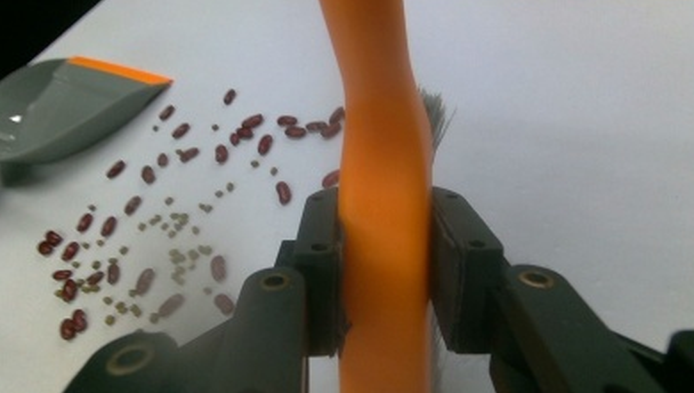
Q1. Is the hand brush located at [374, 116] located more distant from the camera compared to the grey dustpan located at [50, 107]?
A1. No

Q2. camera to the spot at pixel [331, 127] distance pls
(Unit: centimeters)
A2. 27.0 cm

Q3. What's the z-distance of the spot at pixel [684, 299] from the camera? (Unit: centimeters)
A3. 16.4 cm

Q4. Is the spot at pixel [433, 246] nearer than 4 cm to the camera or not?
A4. No

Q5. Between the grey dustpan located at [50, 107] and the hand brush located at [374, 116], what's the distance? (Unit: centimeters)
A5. 44.1 cm

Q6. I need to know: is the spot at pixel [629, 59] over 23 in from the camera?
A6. No

